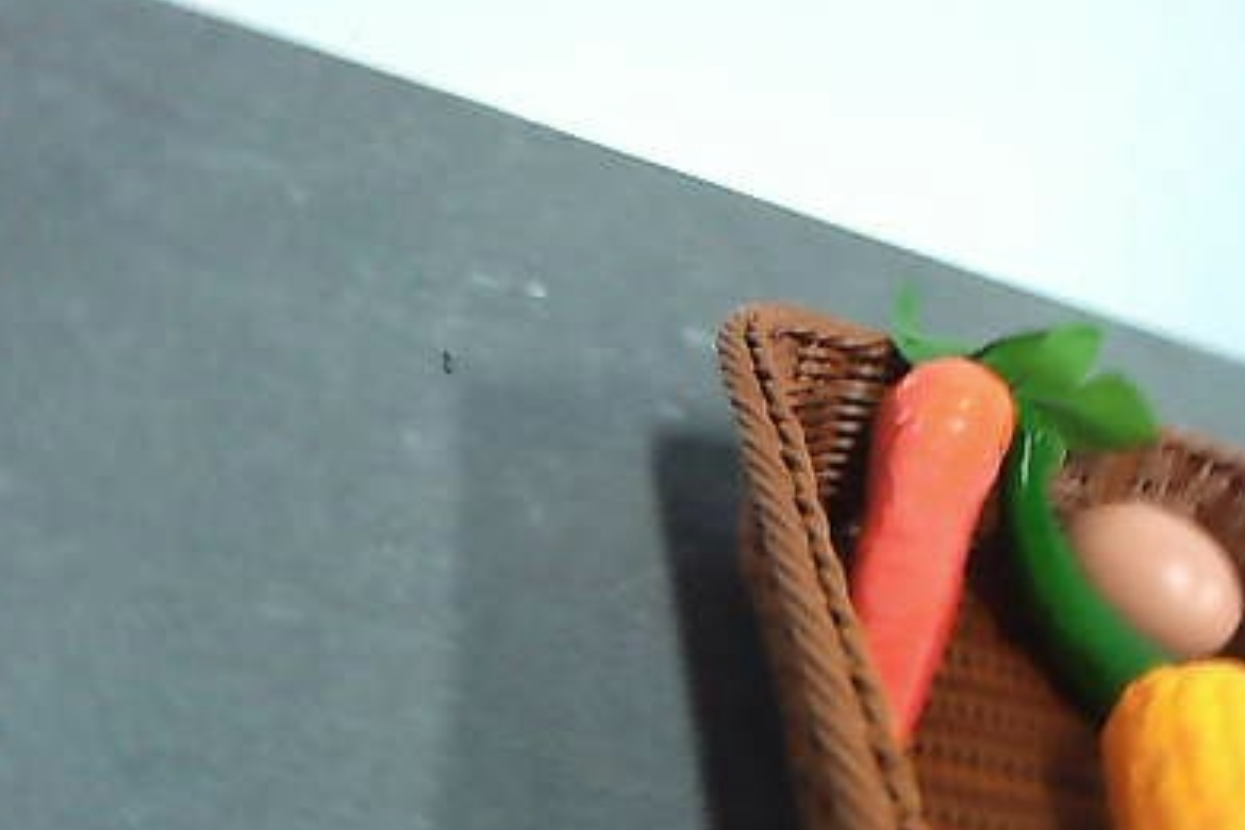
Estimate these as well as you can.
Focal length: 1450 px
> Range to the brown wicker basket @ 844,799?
25.4 cm
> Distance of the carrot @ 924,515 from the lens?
38.4 cm
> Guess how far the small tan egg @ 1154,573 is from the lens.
42.8 cm
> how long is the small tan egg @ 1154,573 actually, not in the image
5.7 cm
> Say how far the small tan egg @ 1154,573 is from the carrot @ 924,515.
8.8 cm
